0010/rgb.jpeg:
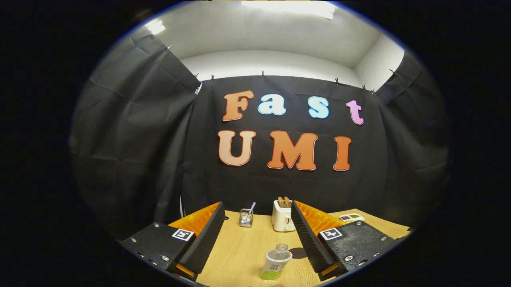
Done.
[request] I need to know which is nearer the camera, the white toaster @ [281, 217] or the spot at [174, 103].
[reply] That's the white toaster @ [281, 217].
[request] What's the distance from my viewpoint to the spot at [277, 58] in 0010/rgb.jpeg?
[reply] The depth is 126.6 cm.
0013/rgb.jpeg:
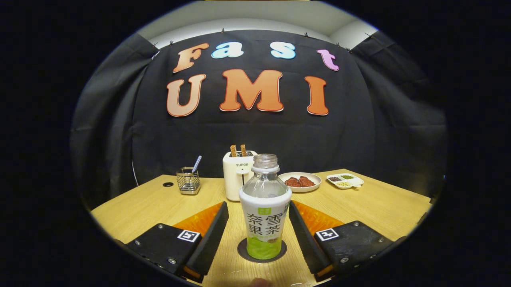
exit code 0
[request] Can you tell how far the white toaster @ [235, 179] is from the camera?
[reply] Somewhere near 37.7 cm.
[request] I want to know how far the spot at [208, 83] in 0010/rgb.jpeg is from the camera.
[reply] It's 111.3 cm away.
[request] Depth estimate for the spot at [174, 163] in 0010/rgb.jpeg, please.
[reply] Around 81.0 cm.
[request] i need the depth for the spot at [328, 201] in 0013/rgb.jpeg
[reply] That's 34.5 cm.
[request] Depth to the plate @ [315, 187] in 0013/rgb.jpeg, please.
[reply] 43.5 cm or so.
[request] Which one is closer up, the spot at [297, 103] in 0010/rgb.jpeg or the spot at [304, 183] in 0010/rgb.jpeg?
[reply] The spot at [304, 183] in 0010/rgb.jpeg is nearer.
